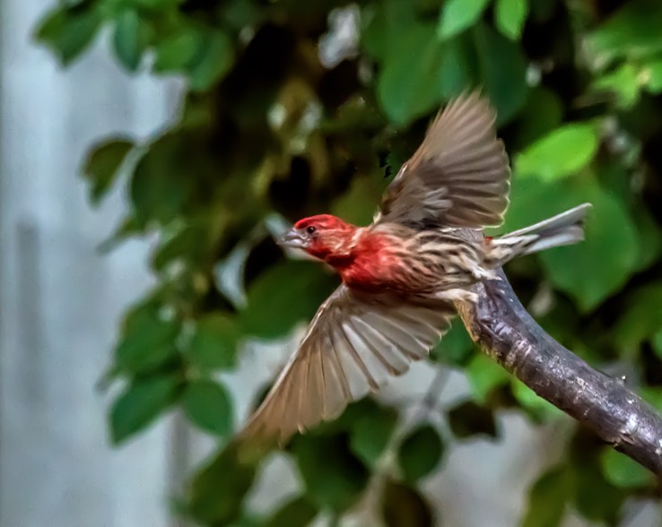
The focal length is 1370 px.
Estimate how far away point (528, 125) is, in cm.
76.9
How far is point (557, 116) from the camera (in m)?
0.769
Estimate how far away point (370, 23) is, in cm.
79.2
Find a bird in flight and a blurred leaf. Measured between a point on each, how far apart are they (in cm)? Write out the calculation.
Bird in flight: at (404, 269), depth ≈ 51.5 cm
Blurred leaf: at (596, 240), depth ≈ 73.0 cm
Gap across the image ≈ 11.4 cm
Depth gap = 73.0 - 51.5 = 21.5 cm
Straight-line distance = √(gap across the image² + depth gap²) = √(11.4² + 21.5²) = 24.3 cm
